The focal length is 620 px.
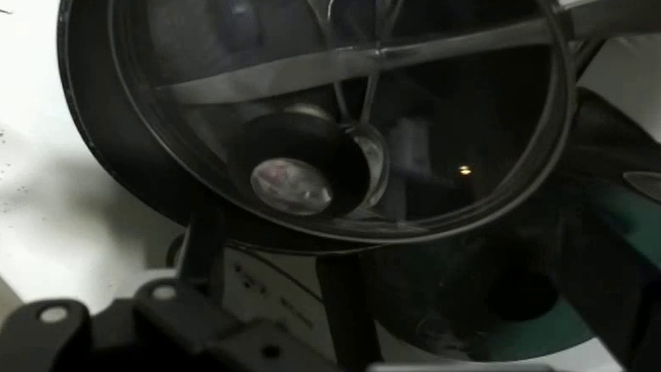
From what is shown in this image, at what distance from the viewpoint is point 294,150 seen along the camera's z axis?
0.679 ft

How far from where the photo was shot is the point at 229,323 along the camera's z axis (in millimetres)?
100

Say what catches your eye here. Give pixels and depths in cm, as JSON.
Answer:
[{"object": "knife handle", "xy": [652, 7], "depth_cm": 20.4}, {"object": "dark knob", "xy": [294, 181], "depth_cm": 21.7}, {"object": "lid", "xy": [483, 126], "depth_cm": 25.8}]

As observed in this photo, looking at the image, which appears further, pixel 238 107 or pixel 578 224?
pixel 238 107

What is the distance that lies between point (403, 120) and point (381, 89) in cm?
1.8

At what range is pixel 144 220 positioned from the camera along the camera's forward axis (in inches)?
15.65

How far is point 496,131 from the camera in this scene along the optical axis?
0.257m

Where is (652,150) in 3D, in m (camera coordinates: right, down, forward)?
(0.124, -0.014, 0.253)

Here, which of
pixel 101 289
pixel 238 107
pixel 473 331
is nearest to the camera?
pixel 238 107

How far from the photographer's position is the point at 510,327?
51.8cm

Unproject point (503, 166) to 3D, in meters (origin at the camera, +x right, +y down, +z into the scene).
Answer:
(0.072, -0.009, 0.266)

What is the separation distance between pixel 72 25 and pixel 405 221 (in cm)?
17.2

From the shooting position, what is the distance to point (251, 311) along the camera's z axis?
18.39 inches

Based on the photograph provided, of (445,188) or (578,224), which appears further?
(445,188)

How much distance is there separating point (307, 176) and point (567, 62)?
0.317ft

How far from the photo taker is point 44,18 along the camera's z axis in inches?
13.42

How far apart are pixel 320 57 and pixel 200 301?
0.163m

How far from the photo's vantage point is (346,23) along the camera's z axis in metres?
0.245
